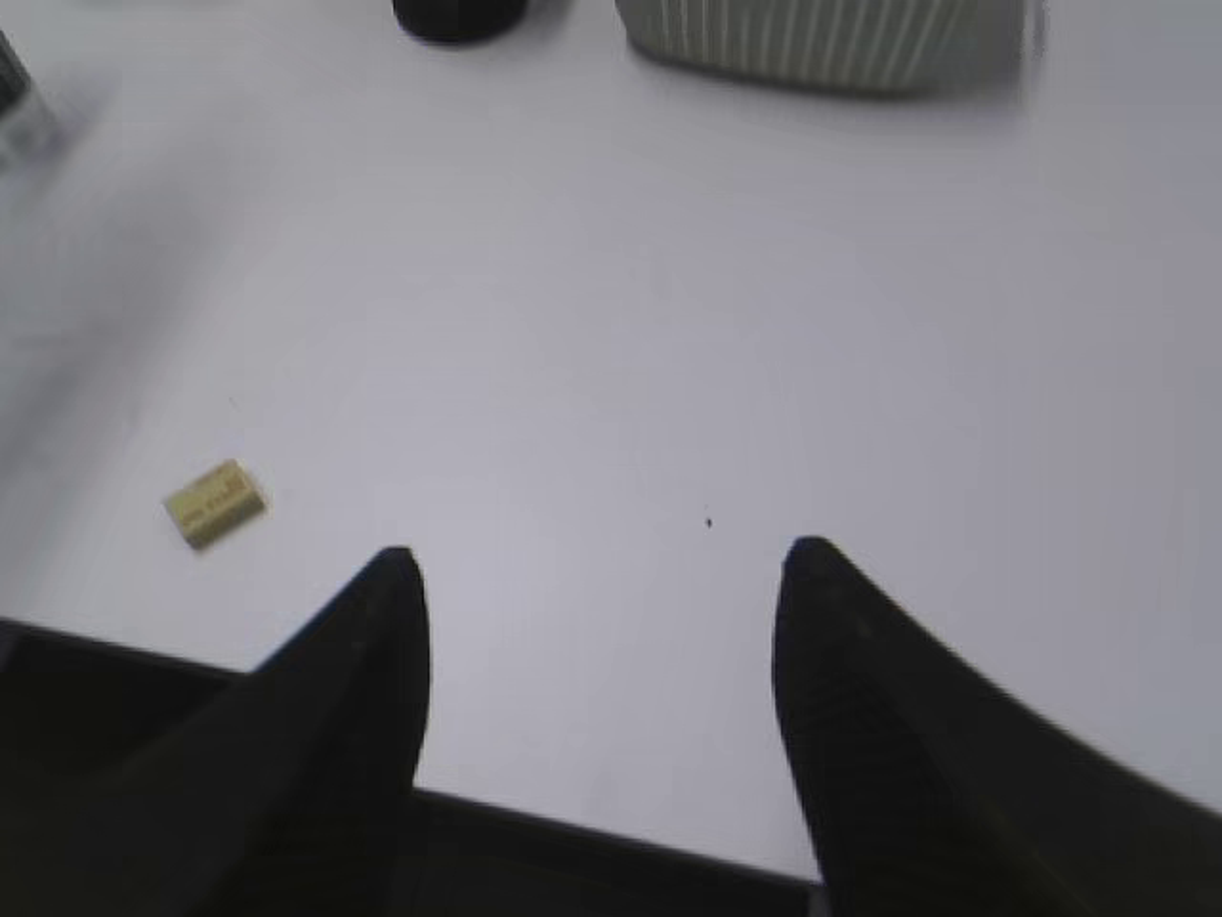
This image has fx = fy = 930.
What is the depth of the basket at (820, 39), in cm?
44.6
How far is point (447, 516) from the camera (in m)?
0.36
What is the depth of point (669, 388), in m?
0.39
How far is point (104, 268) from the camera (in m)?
0.43
